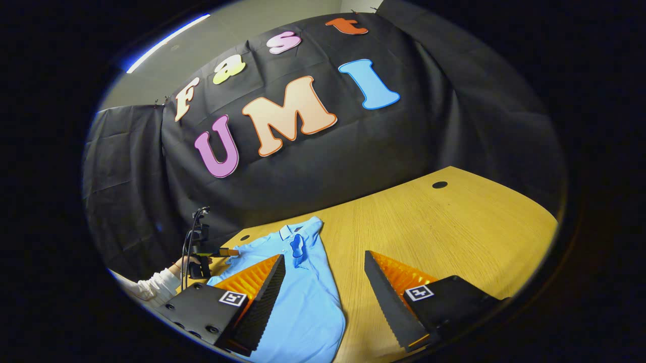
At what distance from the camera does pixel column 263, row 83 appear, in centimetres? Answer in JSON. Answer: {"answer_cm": 59.3}
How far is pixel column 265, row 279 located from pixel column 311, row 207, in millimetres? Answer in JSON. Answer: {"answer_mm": 618}
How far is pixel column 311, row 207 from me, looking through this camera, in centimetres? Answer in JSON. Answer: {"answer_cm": 71.1}
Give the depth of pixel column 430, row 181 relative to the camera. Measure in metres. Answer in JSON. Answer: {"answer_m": 0.512}
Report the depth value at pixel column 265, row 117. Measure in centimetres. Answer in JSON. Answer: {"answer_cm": 61.6}
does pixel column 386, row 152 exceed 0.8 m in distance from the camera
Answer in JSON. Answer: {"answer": false}
